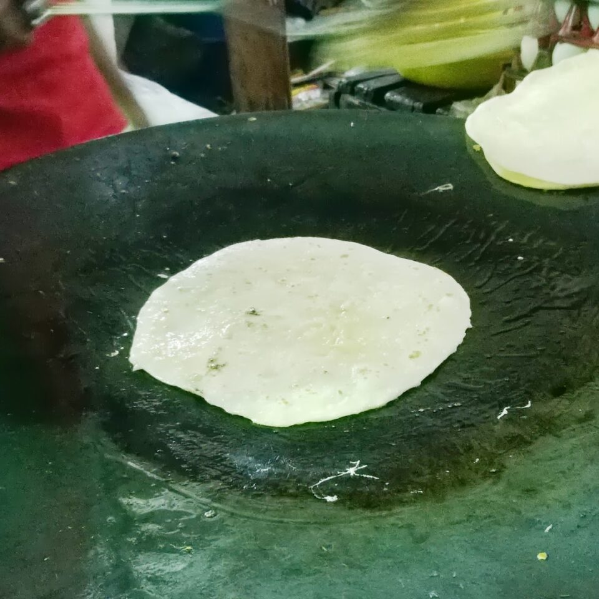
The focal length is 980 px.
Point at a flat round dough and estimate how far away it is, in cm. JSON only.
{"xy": [299, 329], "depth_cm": 56.8}
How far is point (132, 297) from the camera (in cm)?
60.1
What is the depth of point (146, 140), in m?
0.71
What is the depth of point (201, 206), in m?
0.68
